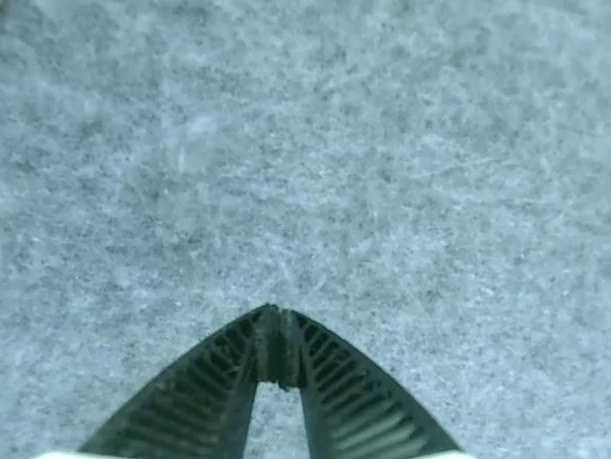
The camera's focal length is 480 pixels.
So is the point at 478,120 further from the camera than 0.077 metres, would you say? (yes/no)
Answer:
yes
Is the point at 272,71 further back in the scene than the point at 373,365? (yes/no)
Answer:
yes
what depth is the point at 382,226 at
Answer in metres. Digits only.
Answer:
0.150
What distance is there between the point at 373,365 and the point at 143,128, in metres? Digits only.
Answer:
0.093
